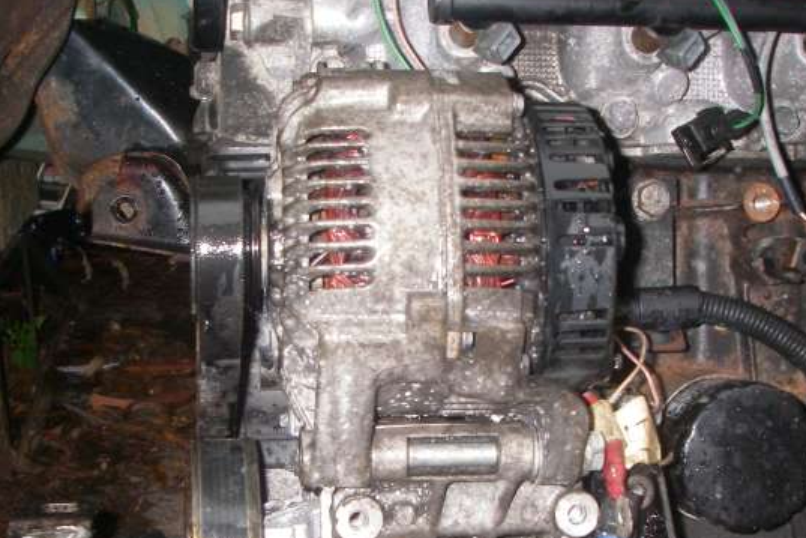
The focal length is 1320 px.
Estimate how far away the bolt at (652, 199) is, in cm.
72.0
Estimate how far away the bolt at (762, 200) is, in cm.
73.5
